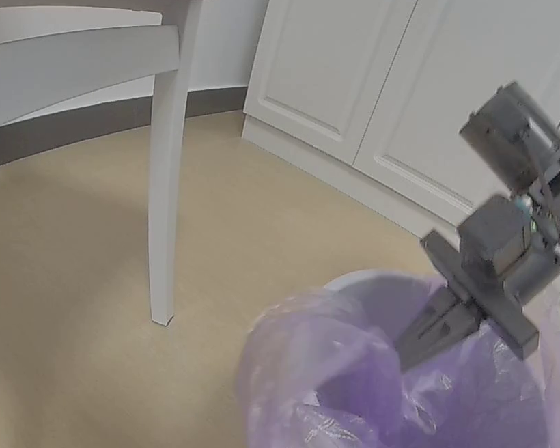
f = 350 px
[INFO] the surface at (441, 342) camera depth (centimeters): 22.9
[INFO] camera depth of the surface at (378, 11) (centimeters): 77.1
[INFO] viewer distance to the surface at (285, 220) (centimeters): 81.0
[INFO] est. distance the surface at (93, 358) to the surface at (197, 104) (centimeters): 96.6
